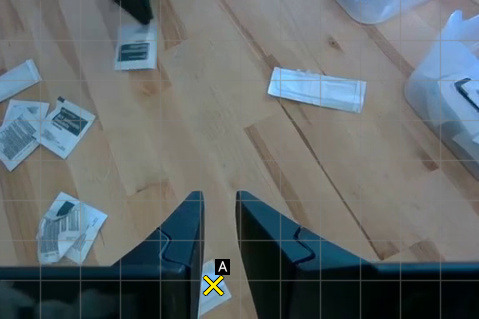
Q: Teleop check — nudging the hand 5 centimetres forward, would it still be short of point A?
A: yes
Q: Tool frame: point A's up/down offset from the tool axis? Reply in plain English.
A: Nudge it 13 centimetres down.
